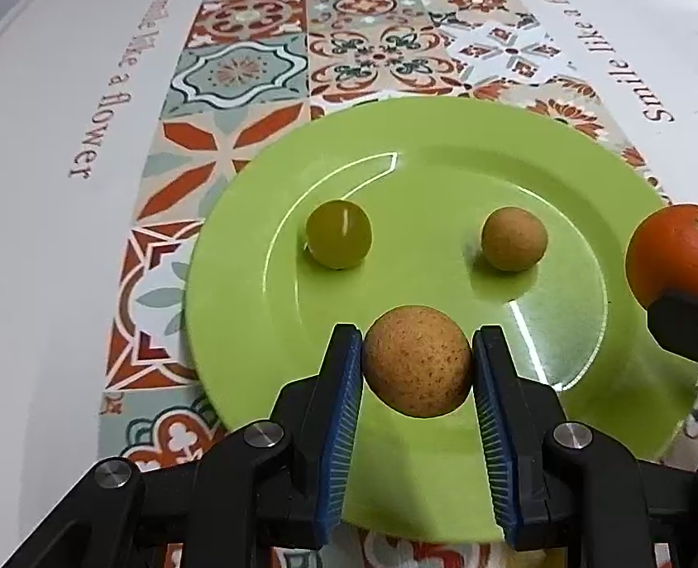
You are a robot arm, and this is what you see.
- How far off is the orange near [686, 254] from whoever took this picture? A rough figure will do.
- approx. 12 centimeters
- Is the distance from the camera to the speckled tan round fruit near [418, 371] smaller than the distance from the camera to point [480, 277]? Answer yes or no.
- yes
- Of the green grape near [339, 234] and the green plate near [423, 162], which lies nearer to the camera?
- the green grape
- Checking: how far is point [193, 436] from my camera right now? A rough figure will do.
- approx. 18 centimeters
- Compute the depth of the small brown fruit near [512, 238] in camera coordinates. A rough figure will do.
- approx. 20 centimeters
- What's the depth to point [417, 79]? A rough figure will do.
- approx. 31 centimeters
